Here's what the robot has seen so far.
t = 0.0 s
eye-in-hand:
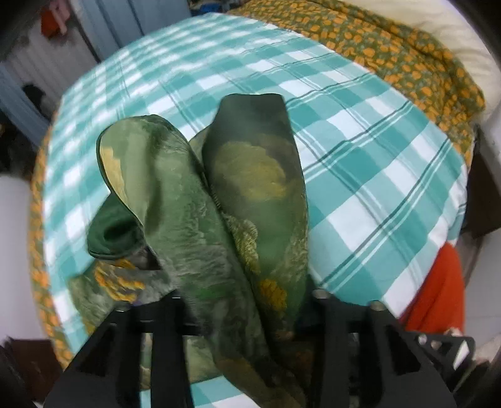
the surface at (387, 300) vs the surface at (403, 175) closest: the surface at (387, 300)
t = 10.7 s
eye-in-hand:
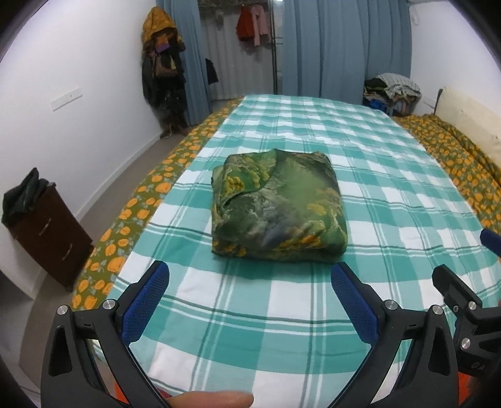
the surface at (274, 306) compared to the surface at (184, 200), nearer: the surface at (274, 306)
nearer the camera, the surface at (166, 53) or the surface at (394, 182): the surface at (394, 182)
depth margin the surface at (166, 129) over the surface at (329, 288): 77in
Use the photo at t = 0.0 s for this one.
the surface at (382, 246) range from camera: 11in
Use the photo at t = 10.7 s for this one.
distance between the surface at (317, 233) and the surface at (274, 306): 6in
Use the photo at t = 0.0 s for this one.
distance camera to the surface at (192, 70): 20in
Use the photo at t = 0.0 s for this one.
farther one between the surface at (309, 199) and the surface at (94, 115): the surface at (94, 115)
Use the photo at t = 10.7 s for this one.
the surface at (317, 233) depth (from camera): 12in
